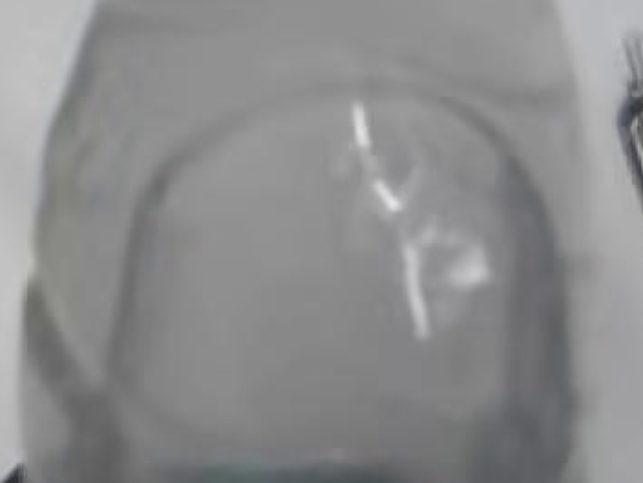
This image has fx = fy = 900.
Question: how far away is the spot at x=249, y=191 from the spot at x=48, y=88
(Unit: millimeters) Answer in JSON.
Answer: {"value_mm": 59}

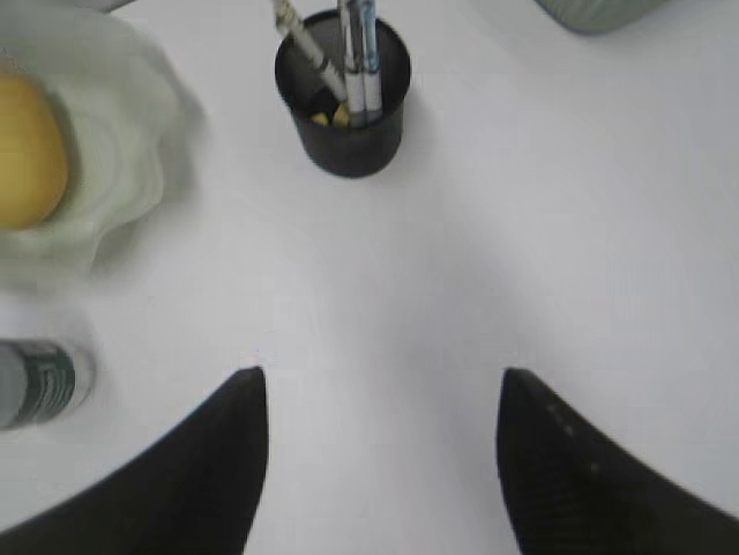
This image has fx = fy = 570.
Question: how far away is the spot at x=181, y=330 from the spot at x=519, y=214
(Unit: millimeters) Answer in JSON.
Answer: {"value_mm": 262}

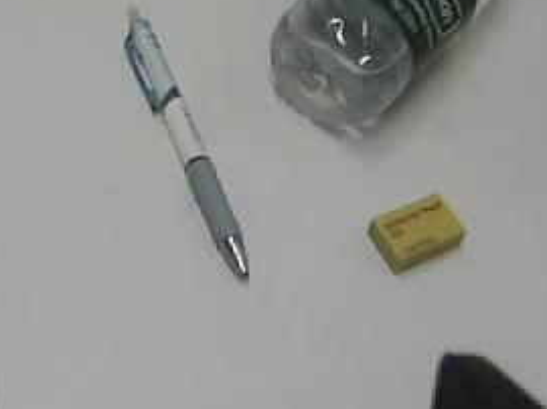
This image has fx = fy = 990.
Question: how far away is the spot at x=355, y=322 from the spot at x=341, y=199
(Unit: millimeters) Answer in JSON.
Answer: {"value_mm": 57}

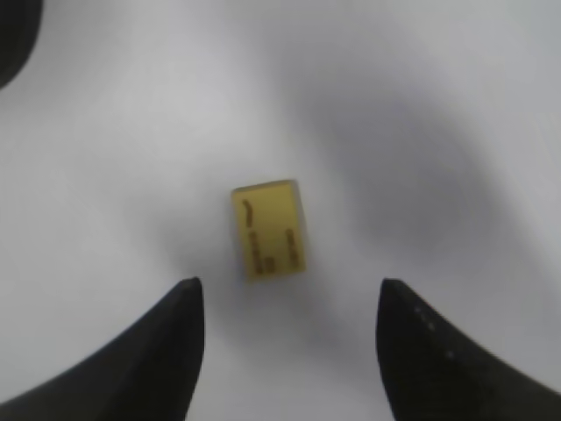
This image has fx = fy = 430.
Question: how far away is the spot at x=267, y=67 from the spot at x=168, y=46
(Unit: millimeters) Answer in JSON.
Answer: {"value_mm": 35}

